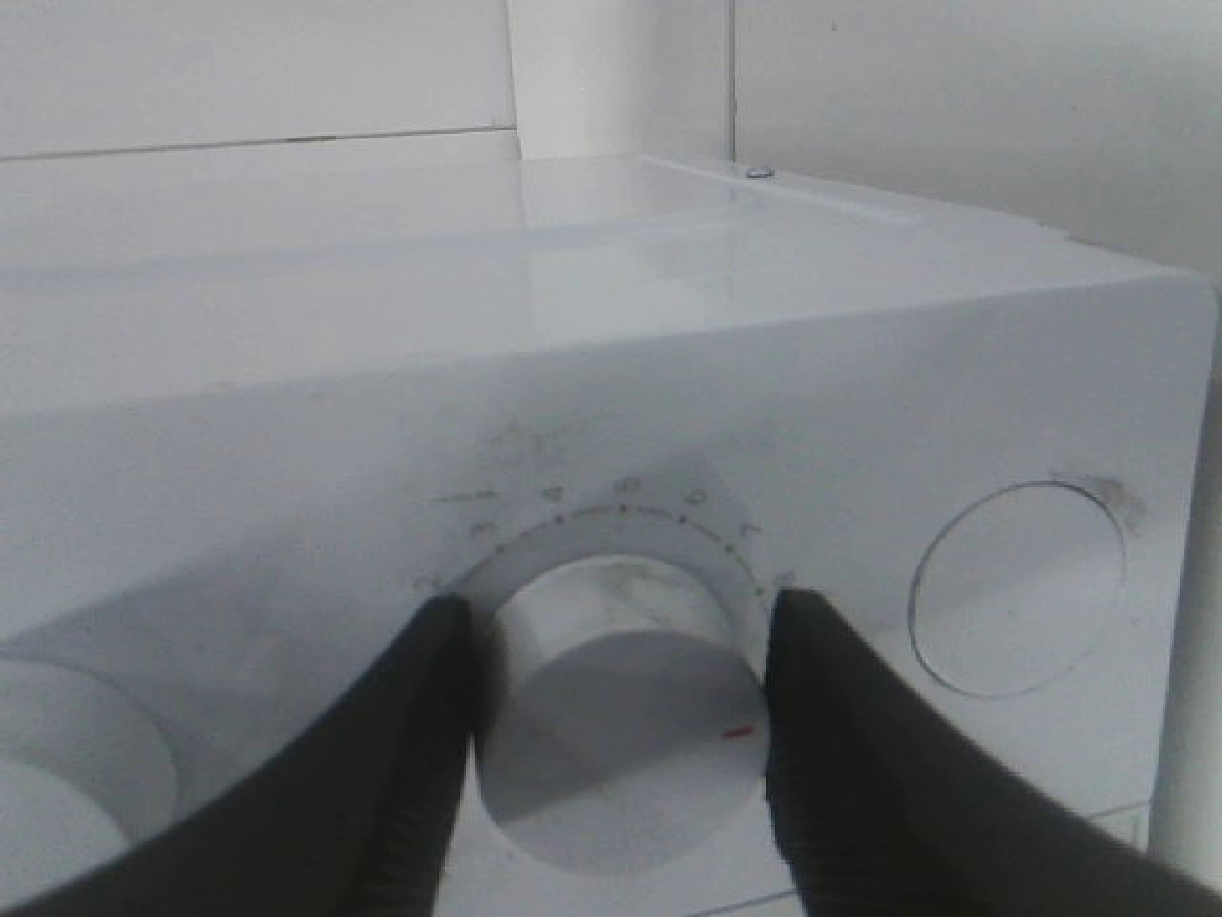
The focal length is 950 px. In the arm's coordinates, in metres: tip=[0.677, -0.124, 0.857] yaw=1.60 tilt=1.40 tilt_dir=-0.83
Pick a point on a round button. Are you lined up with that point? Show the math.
Round button: at (1012, 583)
Where the gripper would land if lowered vertically: (611, 668)
Offset right in the image ~ -0.002 m
Offset up in the image ~ -0.010 m (measured parallel to the ground, though from here the point appears above the landing spot)
Image right, in the arm's axes = (cos(yaw), sin(yaw)) = (cos(1.60), sin(1.60)) = (-0.029, 1.000)
Image up, in the arm's axes = (-sin(yaw), cos(yaw)) = (-1.000, -0.029)
Move = offset right * image right + offset up * image up = -0.002 * (-0.029, 1.000) + (-0.010) * (-1.000, -0.029) = (0.010, -0.002) m
Goal = tip + move = (0.677, -0.124) + (0.010, -0.002) = (0.687, -0.126) m
Length of the move = sqrt(0.010**2 + (-0.002)**2) = 0.010 m
Lined up (within 0.02 m)? 0.010 < 0.02, so yes
